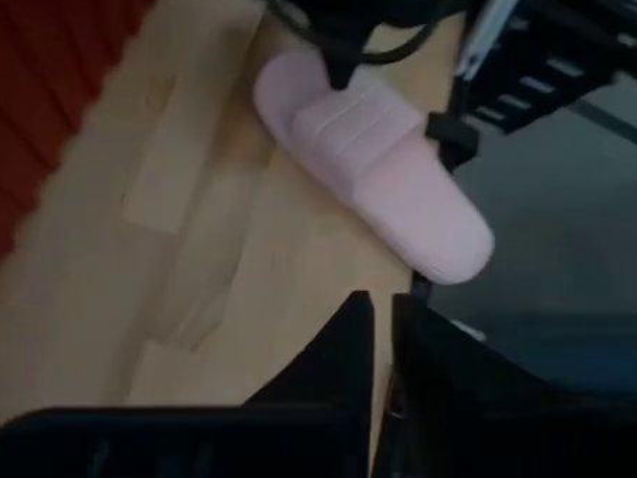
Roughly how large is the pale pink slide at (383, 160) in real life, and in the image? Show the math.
Actual size ≈ 26.7 cm
Endpoints: (273, 58), (488, 257)
Apparent size = √((488 - 273)² + (257 - 58)²) = 293 px
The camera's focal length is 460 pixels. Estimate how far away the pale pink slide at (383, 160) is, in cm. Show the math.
Depth = focal length · actual size / apparent size = 460 · 26.7 / 293 = 41.9 cm
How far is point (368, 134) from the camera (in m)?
0.397
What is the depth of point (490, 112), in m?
0.680
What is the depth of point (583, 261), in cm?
163.1
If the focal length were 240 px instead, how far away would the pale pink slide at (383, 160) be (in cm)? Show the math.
Depth = focal length · actual size / apparent size = 240 · 26.7 / 293 = 21.9 cm
